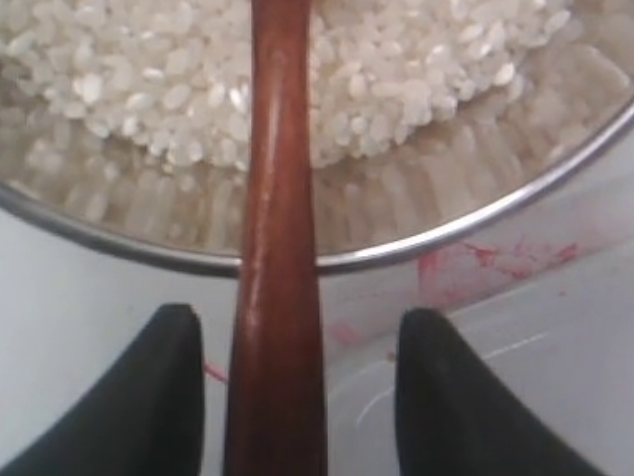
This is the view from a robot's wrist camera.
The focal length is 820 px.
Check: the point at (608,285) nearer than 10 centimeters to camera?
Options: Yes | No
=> No
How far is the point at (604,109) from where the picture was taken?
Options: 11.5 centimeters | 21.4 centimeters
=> 11.5 centimeters
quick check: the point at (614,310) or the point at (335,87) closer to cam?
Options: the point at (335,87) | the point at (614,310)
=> the point at (335,87)
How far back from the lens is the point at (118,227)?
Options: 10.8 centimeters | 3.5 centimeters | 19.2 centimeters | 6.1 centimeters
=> 10.8 centimeters
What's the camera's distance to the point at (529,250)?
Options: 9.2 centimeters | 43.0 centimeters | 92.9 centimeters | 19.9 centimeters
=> 19.9 centimeters
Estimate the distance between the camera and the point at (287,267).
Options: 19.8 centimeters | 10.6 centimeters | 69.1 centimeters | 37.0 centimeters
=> 10.6 centimeters
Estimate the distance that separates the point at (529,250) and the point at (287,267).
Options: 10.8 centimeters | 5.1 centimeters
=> 10.8 centimeters
